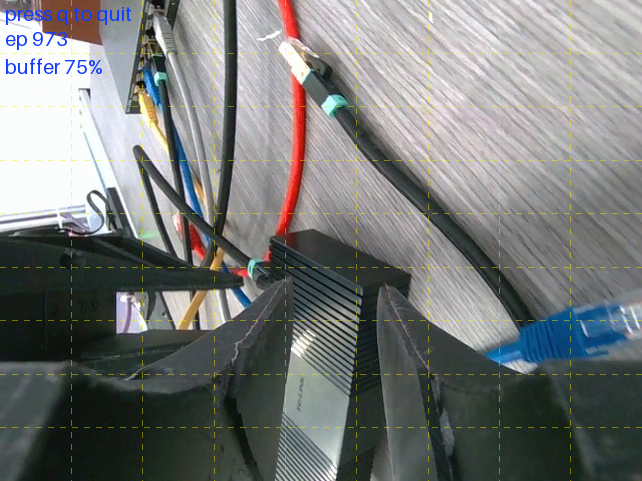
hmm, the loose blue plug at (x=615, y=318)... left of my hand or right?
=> right
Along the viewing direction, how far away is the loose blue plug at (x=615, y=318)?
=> 11.6 cm
